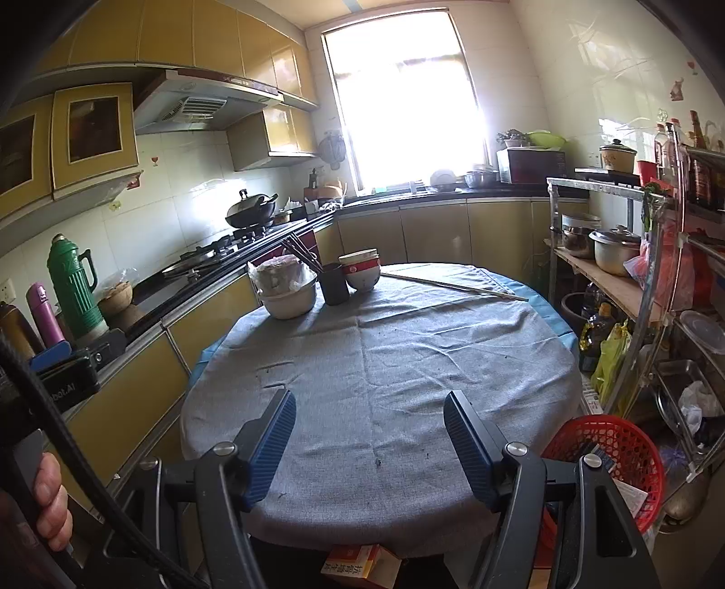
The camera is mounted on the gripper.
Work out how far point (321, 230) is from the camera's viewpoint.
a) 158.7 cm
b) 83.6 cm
a
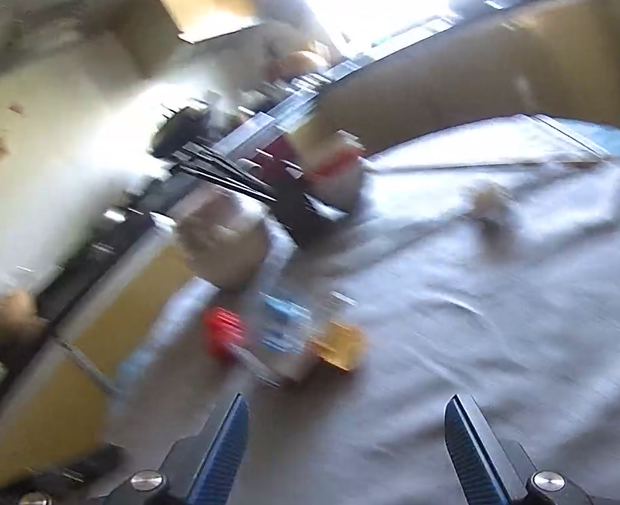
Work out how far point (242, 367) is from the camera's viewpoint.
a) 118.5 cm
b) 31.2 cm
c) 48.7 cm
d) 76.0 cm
c
